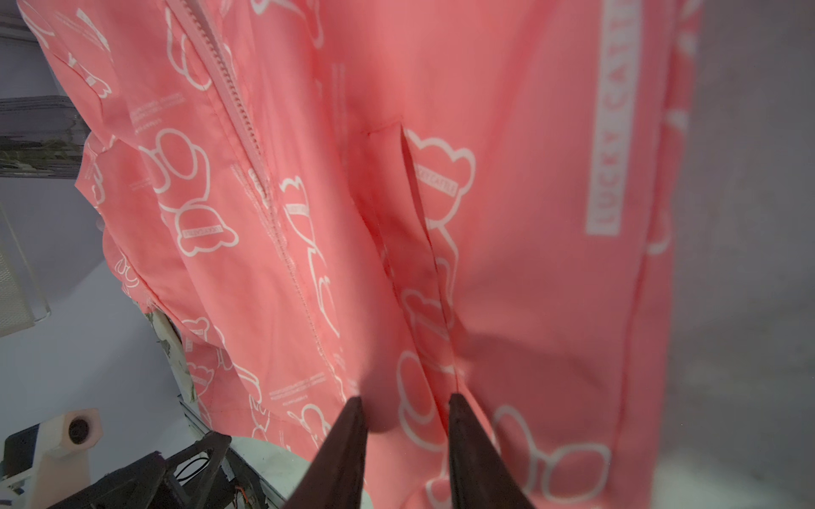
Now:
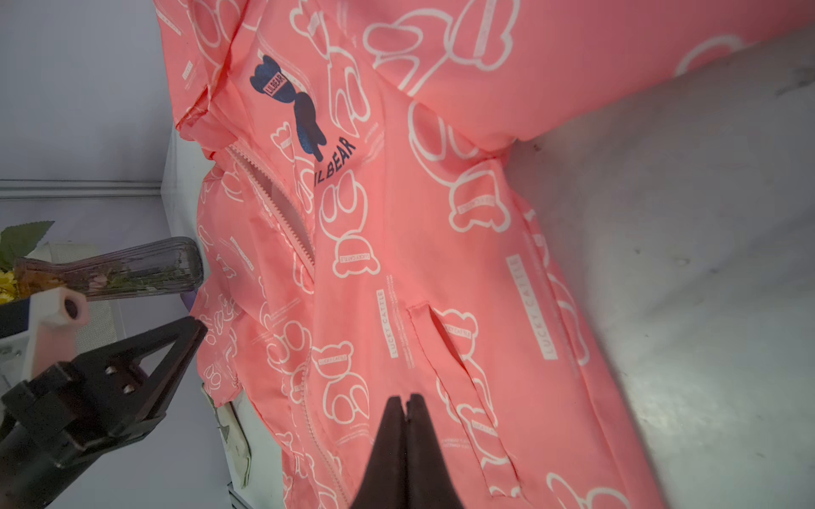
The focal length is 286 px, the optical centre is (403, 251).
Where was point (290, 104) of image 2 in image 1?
out of view
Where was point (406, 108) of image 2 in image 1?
out of view
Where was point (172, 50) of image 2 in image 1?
out of view
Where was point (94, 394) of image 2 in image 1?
out of view
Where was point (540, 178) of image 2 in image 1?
out of view
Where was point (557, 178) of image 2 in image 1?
out of view
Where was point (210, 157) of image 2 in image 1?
out of view
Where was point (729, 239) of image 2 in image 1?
out of view
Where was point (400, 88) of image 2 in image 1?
out of view
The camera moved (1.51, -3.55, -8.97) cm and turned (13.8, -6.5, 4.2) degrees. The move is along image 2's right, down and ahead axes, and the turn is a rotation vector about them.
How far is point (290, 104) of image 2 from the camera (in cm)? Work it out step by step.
Match in image 1: out of view, so can't triangulate
Depth ≈ 21.6 cm
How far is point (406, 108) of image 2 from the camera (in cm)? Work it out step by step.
Match in image 1: out of view, so can't triangulate
Depth ≈ 12.9 cm
